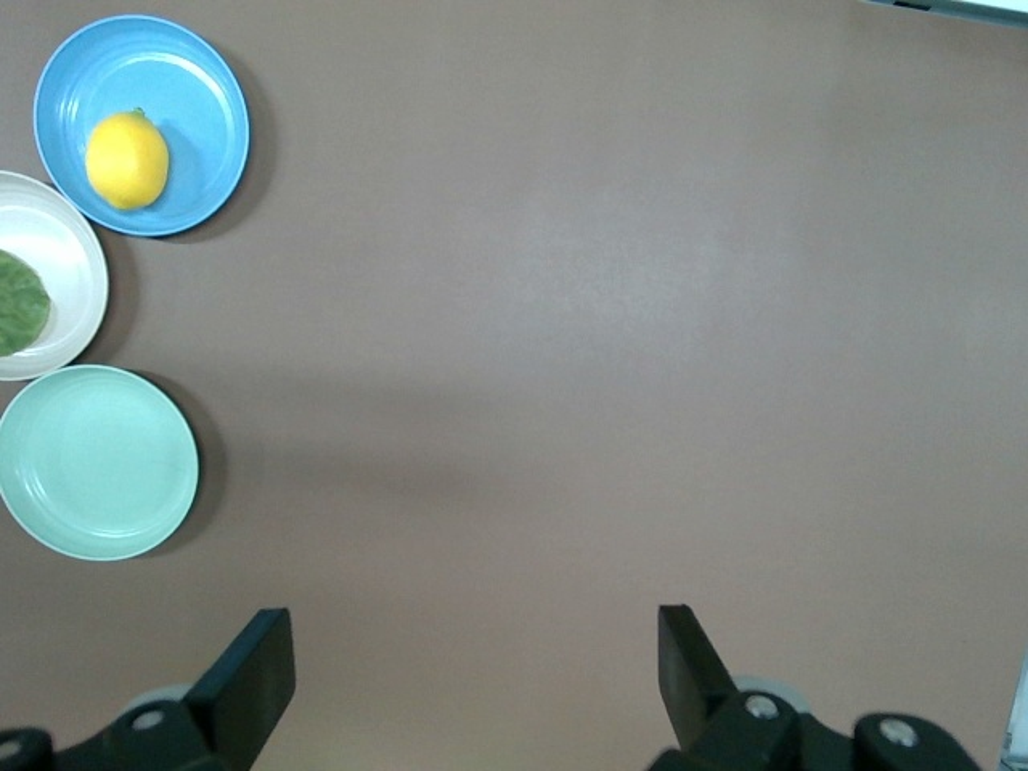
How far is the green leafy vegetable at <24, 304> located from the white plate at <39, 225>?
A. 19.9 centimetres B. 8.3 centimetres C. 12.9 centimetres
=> B
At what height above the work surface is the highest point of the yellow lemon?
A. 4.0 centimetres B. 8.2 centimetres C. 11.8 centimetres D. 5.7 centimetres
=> D
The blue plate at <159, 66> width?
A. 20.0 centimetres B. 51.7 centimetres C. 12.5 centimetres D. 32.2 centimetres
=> A
